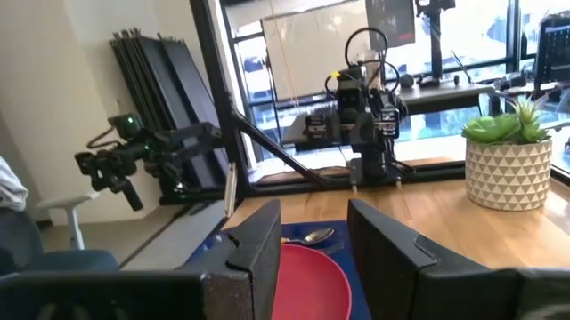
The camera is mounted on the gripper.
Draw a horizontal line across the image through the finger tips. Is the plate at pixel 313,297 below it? yes
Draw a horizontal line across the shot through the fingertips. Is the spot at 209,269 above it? no
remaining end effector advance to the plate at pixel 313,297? 21.8 cm
